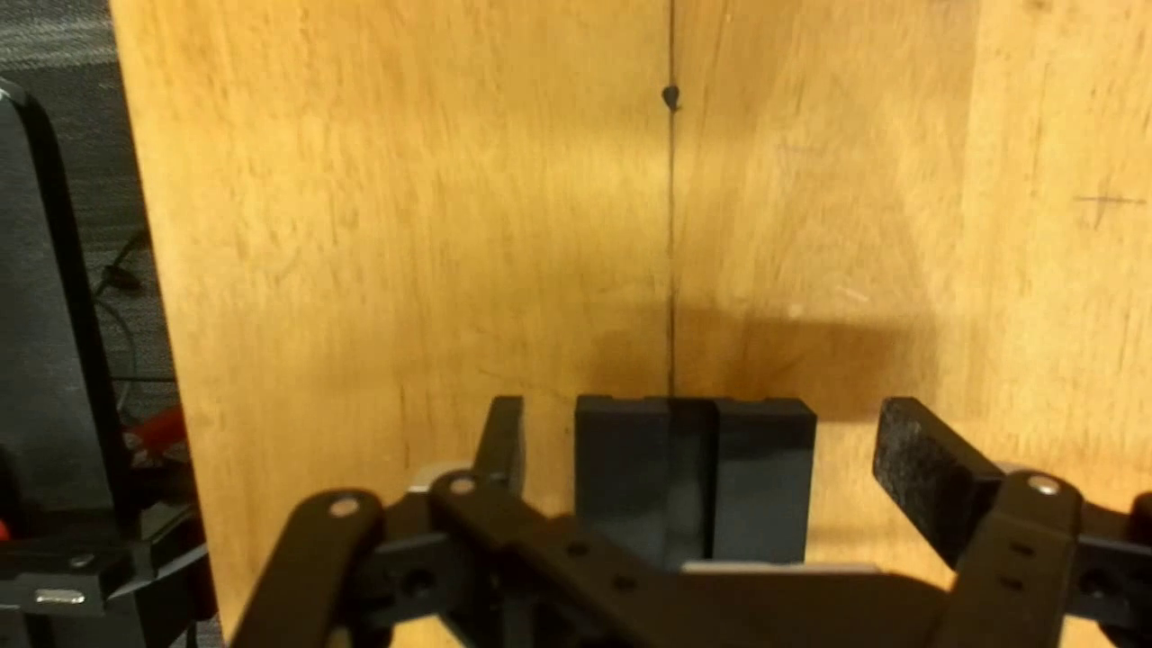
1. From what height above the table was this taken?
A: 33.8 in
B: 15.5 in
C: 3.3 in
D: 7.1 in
D
